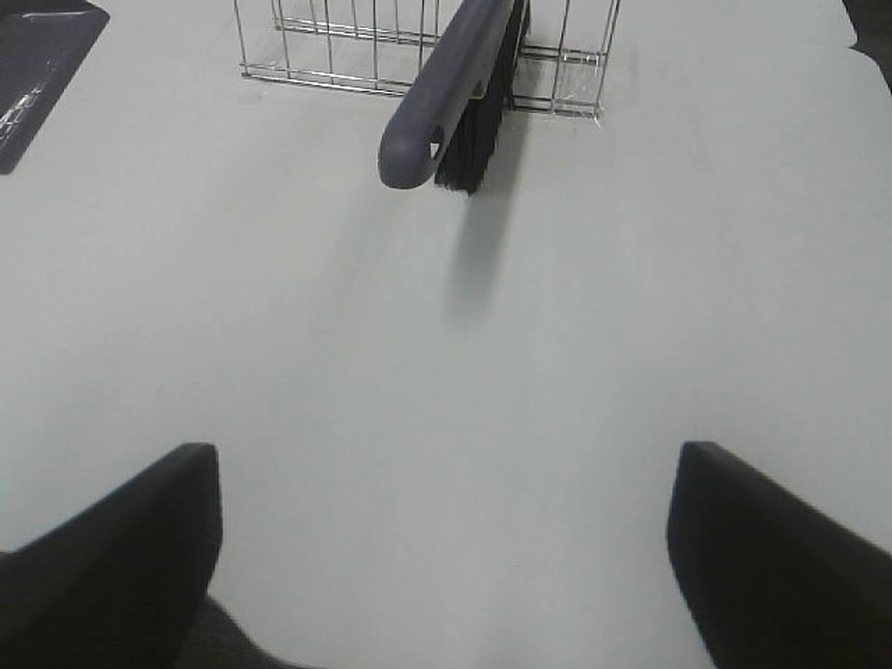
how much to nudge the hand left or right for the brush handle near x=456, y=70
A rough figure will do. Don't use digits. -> right by one centimetre
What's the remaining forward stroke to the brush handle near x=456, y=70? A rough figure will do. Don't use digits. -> twenty-eight centimetres
